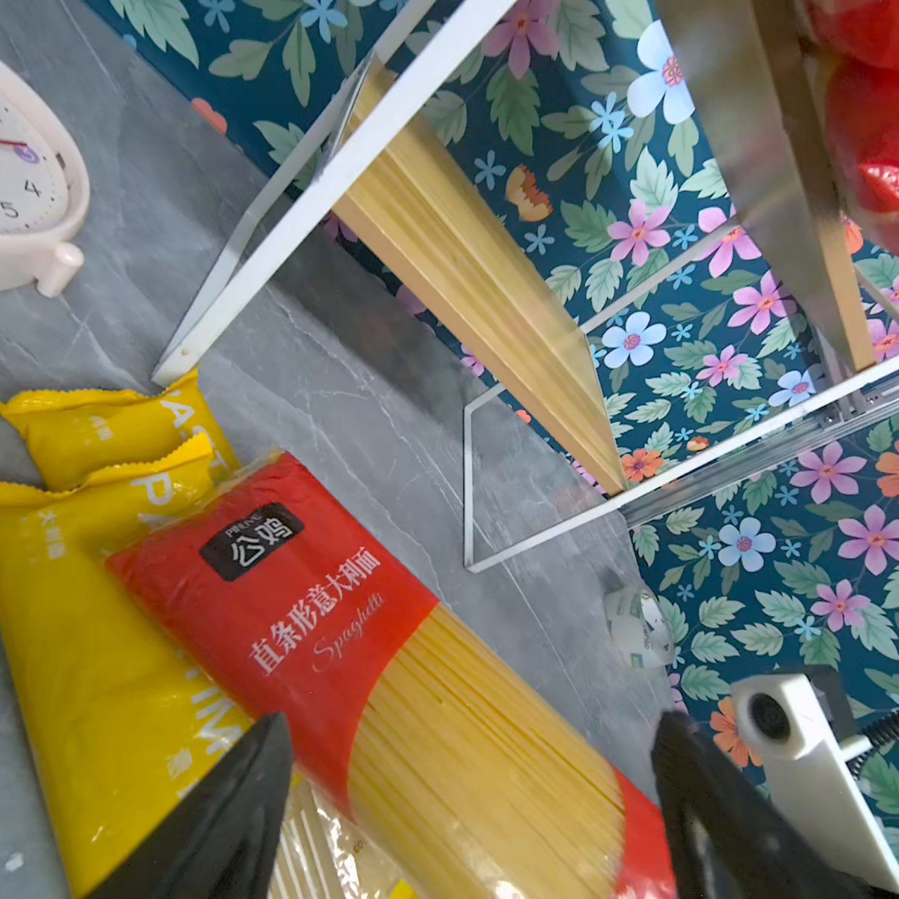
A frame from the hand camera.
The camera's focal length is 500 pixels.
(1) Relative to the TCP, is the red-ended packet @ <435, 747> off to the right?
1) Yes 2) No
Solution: 2
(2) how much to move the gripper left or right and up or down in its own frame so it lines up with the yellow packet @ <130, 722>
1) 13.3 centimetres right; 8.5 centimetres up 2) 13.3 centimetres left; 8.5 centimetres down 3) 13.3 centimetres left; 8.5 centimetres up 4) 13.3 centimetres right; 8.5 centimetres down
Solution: 2
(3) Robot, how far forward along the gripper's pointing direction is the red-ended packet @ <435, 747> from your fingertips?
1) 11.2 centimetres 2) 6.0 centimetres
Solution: 2
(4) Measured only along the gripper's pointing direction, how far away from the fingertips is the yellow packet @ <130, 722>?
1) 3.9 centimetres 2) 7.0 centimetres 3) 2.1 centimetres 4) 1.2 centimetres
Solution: 2
